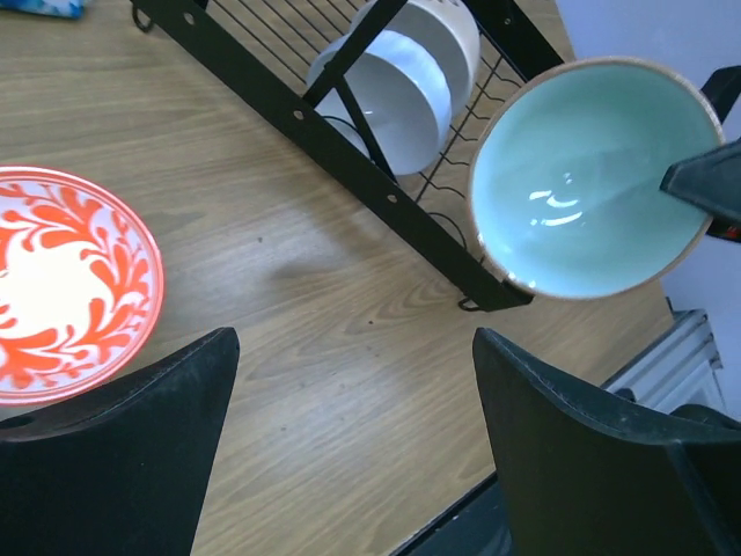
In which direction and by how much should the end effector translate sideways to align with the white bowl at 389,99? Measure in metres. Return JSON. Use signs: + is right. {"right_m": 0.018}
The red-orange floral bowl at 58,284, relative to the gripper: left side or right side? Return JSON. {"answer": "left"}
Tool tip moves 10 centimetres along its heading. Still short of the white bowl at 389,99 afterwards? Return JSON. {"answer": true}
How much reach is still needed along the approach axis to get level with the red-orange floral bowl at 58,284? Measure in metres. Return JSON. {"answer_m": 0.082}
